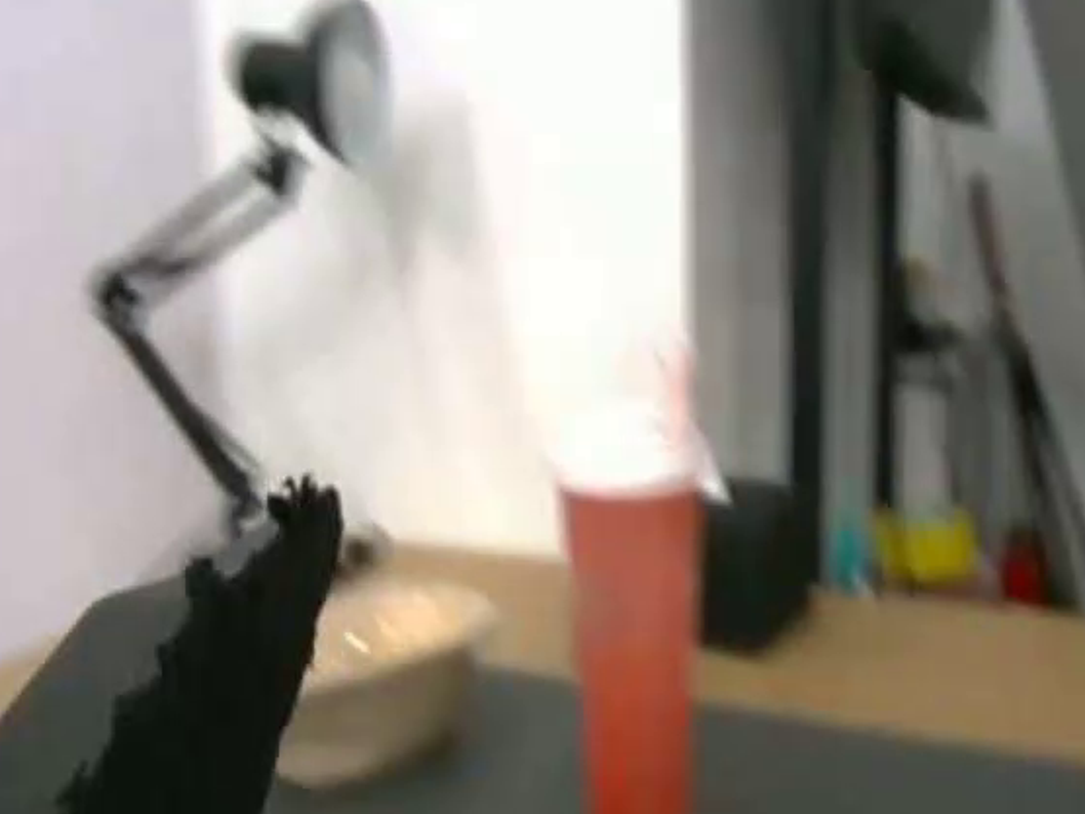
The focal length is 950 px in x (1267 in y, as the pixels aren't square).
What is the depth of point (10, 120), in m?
1.133
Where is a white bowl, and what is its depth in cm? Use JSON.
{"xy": [397, 662], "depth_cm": 61.6}
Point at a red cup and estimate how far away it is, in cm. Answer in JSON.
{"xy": [631, 539], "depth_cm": 49.6}
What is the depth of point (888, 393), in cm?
159.0
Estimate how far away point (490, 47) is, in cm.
105.0
